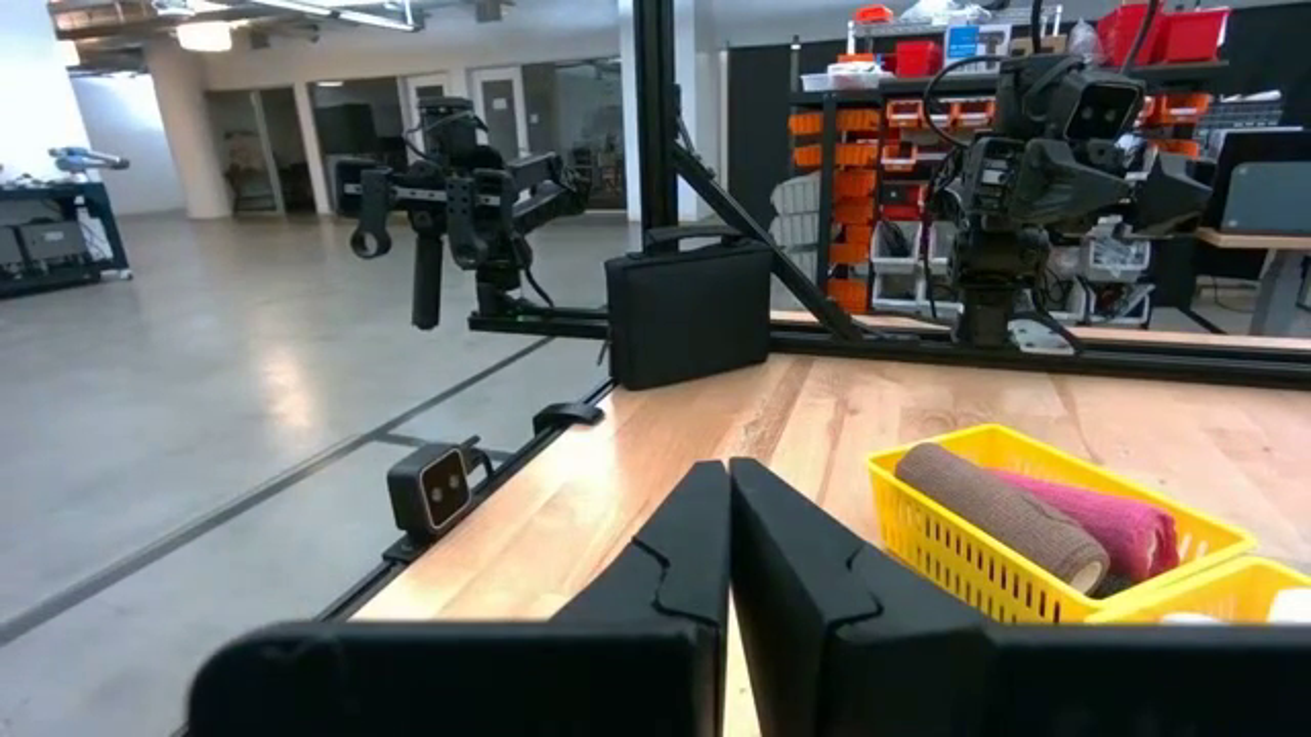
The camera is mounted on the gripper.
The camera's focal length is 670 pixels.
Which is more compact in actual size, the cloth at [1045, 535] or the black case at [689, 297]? The cloth.
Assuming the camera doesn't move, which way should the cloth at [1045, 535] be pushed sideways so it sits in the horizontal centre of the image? Left.
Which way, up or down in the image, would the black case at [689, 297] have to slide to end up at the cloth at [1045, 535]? Down.
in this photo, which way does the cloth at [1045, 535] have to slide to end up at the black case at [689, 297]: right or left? Left.
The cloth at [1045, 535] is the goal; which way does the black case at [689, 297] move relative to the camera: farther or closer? Closer.
